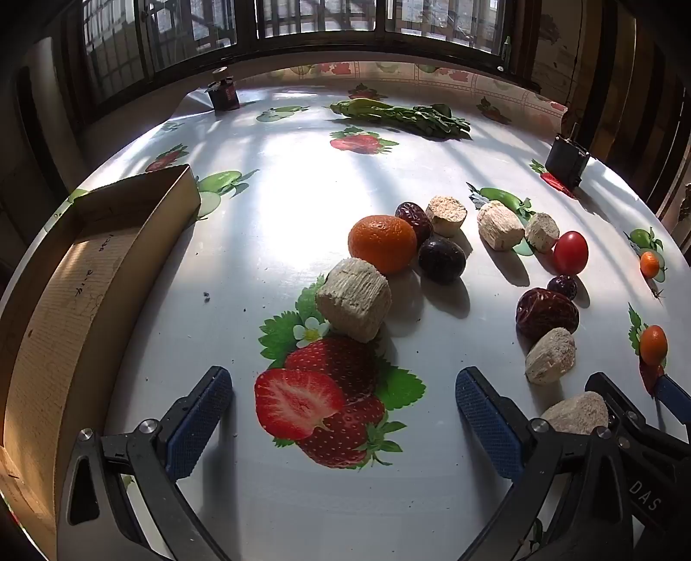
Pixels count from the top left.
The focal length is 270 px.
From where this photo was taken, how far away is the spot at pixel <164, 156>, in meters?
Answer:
0.285 m
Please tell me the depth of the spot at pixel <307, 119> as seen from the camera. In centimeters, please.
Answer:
31.5 cm
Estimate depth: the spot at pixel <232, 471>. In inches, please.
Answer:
3.4 in
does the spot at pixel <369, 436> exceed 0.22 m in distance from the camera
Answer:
No
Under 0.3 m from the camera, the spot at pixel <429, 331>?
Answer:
Yes
